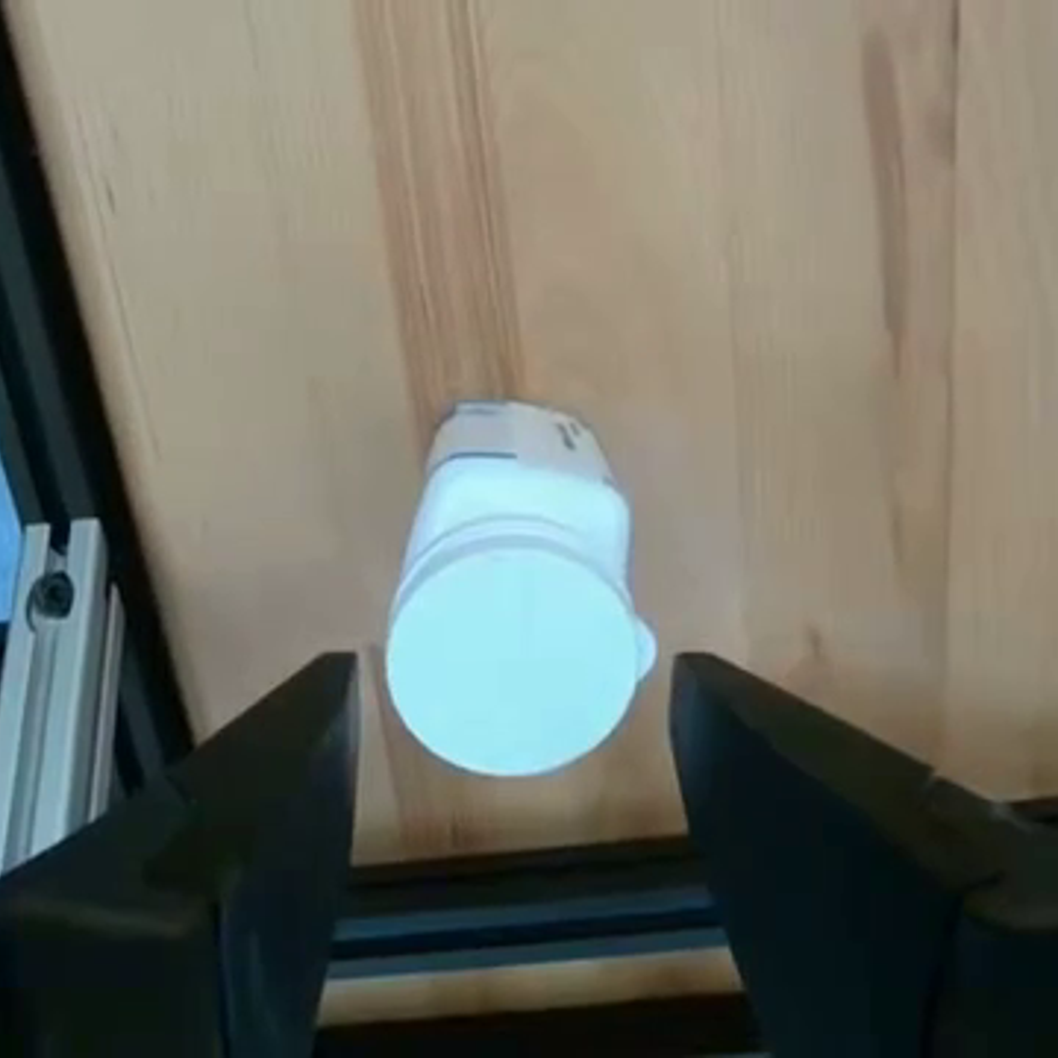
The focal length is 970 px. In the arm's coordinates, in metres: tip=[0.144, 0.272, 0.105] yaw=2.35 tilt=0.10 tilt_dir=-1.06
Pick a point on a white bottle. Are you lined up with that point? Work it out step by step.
White bottle: at (509, 601)
Spot straight below the gripper: (538, 580)
Error right in the picture ≈ -0.004 m
Error up in the picture ≈ -0.003 m
Picture right, in the arm's axes = (cos(yaw), sin(yaw)) = (cos(2.35), sin(2.35)) = (-0.703, 0.711)
Picture up, in the arm's axes = (-sin(yaw), cos(yaw)) = (-0.711, -0.703)
Move = error right × picture right + error up × picture up = -0.004 × (-0.703, 0.711) + (-0.003) × (-0.711, -0.703) = (0.005, -0.001) m
New position = tip + move = (0.144, 0.272) + (0.005, -0.001) = (0.149, 0.271) m
Length of the move = √(0.005² + (-0.001)²) = 0.005 m
Lined up (within 0.02 m)? 0.005 < 0.02, so yes
